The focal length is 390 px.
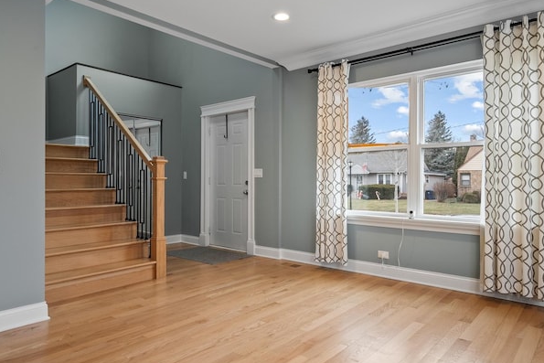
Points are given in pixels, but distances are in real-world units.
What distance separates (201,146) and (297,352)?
4.22m

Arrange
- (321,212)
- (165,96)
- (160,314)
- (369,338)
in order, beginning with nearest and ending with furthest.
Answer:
(369,338), (160,314), (321,212), (165,96)

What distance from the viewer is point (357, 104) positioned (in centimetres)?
441

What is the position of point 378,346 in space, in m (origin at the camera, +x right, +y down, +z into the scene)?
(0.67, 1.04, 2.42)

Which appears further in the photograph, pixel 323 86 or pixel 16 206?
pixel 323 86

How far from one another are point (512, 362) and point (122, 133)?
177 inches

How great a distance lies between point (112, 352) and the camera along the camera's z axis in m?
2.32

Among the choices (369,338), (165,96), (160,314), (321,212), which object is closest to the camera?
(369,338)

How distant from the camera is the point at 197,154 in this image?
612cm

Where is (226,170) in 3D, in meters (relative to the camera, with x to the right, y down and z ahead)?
(-0.69, -0.16, 5.81)

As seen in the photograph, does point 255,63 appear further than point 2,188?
Yes

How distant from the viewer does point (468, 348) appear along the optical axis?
2.39 metres

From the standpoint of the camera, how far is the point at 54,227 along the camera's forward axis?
3941 mm

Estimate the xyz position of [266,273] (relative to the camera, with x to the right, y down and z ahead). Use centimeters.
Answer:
(-6, 102, 424)

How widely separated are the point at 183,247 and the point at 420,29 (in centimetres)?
428

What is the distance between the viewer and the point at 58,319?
9.33ft

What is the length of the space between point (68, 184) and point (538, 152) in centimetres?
482

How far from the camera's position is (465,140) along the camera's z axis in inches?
143

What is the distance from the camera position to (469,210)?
363cm

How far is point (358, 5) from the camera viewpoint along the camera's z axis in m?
3.32

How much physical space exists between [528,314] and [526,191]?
0.96 metres

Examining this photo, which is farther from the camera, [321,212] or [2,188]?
[321,212]

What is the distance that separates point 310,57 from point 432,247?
2.54 metres
